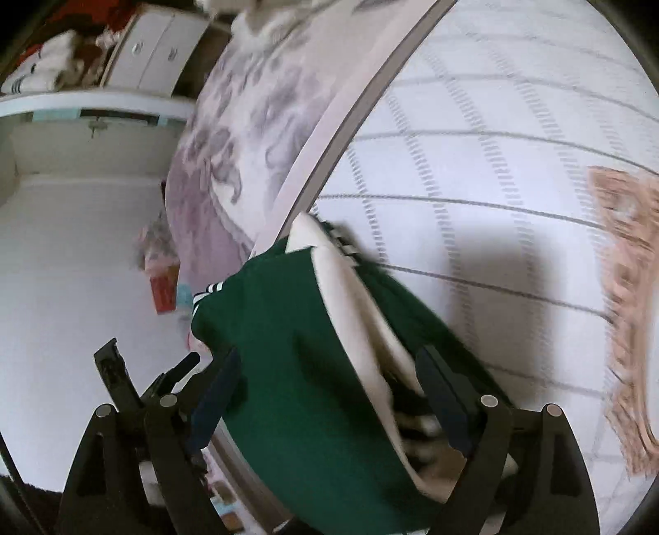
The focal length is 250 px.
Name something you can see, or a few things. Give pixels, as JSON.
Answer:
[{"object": "gridded mat", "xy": [494, 144]}]

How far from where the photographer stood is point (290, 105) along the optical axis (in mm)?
378

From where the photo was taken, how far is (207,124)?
57.6 centimetres

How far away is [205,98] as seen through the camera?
58.1 centimetres

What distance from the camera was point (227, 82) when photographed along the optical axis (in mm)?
513

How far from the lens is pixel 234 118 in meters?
0.495

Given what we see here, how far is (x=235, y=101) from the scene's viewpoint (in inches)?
19.38

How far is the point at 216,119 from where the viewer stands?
549 millimetres
